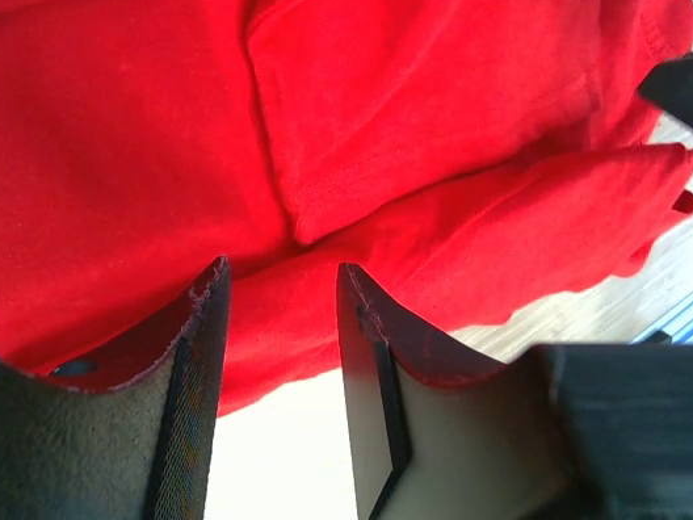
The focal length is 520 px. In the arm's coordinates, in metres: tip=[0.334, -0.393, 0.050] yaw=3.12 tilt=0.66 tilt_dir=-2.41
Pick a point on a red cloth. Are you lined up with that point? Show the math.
Red cloth: at (137, 86)
Spot straight below the gripper: (242, 228)
Gap right in the picture ≈ -0.029 m
Gap up in the picture ≈ 0.051 m
Picture right, in the arm's axes = (cos(yaw), sin(yaw)) = (cos(3.12), sin(3.12)) = (-1.000, 0.022)
Picture up, in the arm's axes = (-sin(yaw), cos(yaw)) = (-0.022, -1.000)
Move = gap right × picture right + gap up × picture up = -0.029 × (-1.000, 0.022) + 0.051 × (-0.022, -1.000) = (0.028, -0.052) m
Goal = tip + move = (0.334, -0.393) + (0.028, -0.052) = (0.362, -0.445) m
Length of the move = √(0.028² + (-0.052)²) = 0.059 m
Lined up (within 0.02 m)? 0.059 ≥ 0.02, so no
